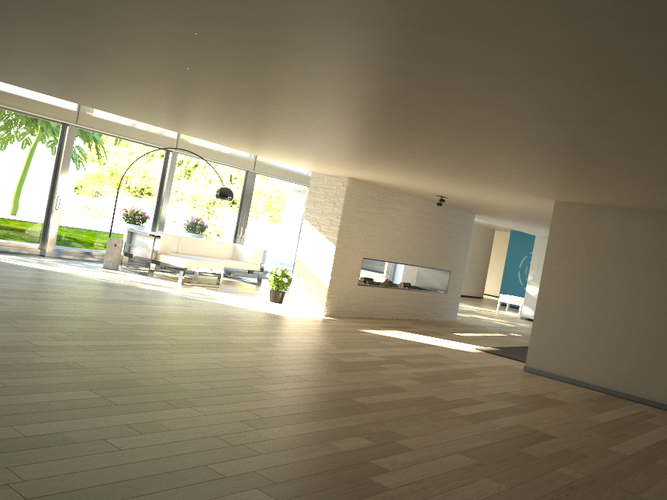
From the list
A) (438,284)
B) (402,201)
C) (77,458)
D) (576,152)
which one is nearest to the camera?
(77,458)

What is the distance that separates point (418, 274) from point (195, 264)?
4.11 meters

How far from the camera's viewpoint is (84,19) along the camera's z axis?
136 inches

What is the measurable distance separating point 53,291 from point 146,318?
141 cm

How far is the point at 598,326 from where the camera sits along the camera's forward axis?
723cm

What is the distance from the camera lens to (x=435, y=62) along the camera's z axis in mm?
3023

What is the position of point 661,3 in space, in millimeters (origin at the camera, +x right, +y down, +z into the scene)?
(957, -720, 1965)

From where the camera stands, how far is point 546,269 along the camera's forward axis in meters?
7.65

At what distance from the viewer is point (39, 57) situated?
15.6 feet

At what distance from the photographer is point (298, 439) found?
3742mm

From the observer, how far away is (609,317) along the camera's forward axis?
716 cm

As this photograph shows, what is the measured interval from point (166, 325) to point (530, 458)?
146 inches

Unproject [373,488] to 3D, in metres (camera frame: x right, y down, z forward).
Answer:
(0.18, 1.10, 3.18)

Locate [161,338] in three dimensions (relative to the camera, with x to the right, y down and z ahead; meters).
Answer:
(-1.45, 0.75, 5.90)

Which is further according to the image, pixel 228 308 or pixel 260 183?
pixel 260 183

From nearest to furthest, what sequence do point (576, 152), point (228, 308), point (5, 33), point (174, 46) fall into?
point (174, 46), point (5, 33), point (576, 152), point (228, 308)

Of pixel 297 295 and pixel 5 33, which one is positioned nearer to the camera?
pixel 5 33

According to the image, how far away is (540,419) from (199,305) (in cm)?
448

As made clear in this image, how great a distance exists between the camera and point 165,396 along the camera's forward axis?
162 inches

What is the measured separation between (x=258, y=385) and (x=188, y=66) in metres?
2.18

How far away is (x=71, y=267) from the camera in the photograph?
9.96m

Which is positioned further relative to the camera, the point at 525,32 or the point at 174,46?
the point at 174,46

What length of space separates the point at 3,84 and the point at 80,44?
21.6 ft
